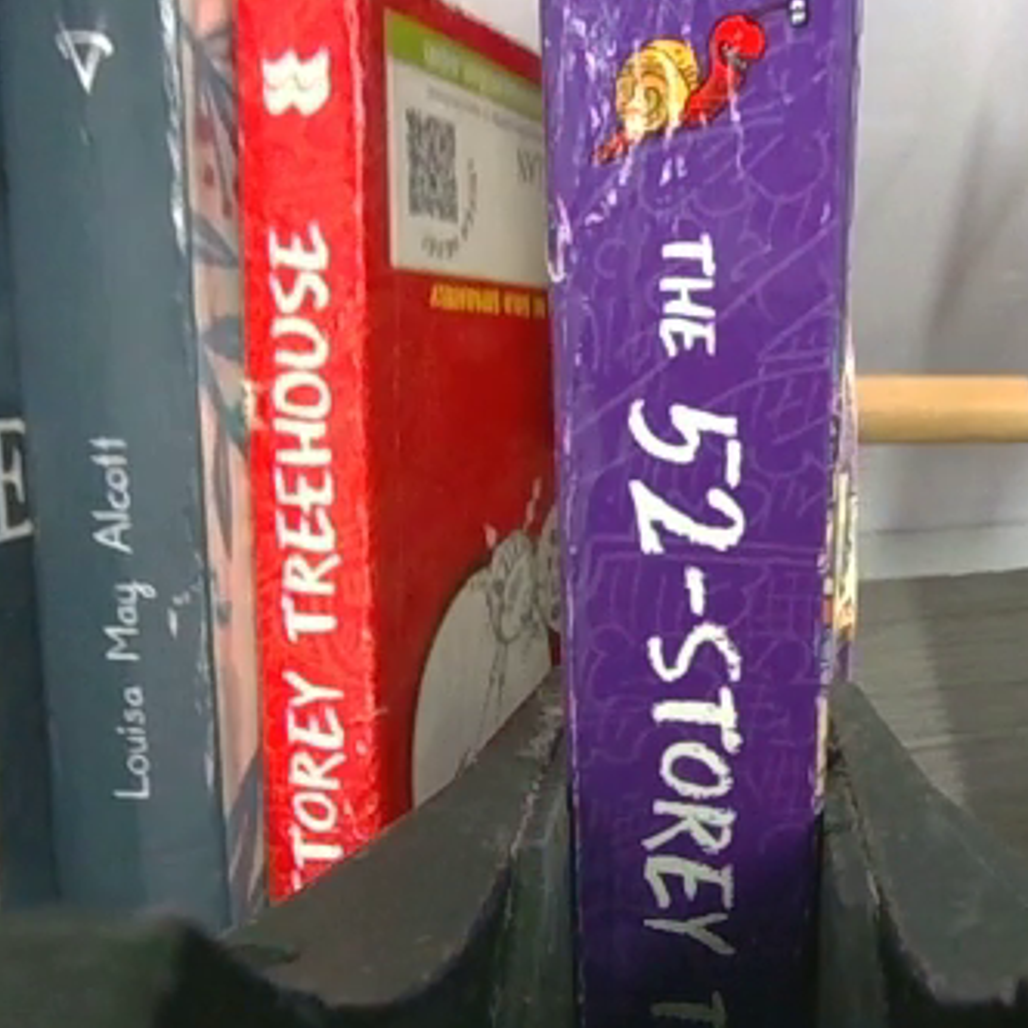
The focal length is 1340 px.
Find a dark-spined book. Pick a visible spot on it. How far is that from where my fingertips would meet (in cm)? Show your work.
Where the fingertips would meet: pixel (691, 711), depth: about 14.9 cm
Dark-spined book: pixel (109, 7), depth: about 14.0 cm
Forward = object depth - fingertip depth = 14.0 - 14.9 = -0.9 cm
Right of the fingertips: about -6.1 cm
Down from the fingertips: about -7.5 cm
Straight-line distance = sqrt(forward^2 + right^2 + down^2) = sqrt((-0.9)^2 + (-6.1)^2 + (-7.5)^2) = 9.7 cm
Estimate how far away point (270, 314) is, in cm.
15.0
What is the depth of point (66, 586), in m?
0.148
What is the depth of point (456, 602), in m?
0.170
